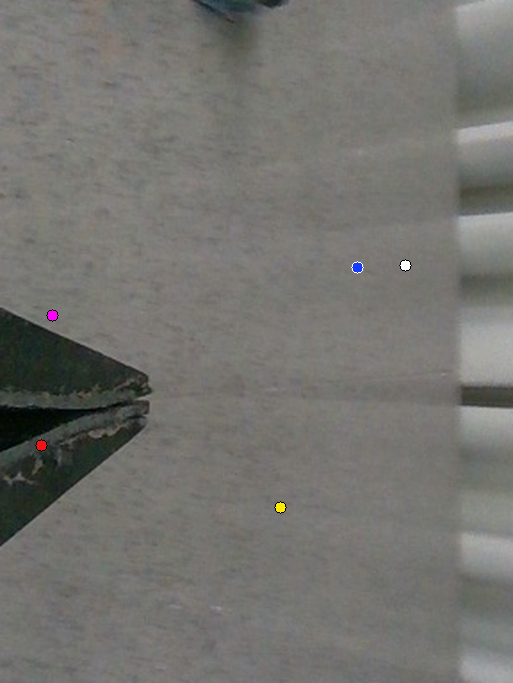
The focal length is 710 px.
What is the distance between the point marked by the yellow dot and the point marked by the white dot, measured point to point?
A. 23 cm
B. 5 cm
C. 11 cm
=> A
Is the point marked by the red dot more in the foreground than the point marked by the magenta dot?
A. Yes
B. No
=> A
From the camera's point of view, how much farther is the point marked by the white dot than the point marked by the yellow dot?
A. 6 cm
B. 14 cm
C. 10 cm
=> B
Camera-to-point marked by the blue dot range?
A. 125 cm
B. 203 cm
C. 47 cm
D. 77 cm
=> C
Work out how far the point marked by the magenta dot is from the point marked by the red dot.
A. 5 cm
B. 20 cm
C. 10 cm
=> B
